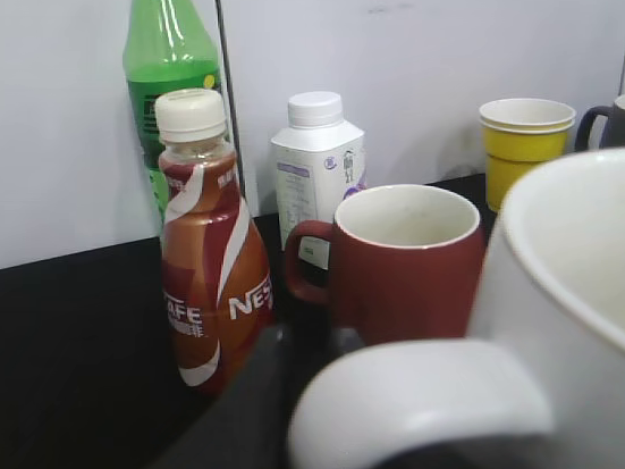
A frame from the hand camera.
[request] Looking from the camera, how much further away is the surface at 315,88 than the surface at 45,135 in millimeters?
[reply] 66 millimeters
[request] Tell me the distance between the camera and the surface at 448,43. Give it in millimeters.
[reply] 505 millimeters
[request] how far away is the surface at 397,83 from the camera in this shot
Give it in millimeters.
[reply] 503 millimeters
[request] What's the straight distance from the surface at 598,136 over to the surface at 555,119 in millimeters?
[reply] 127 millimeters
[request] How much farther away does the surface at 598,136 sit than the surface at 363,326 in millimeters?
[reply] 268 millimeters
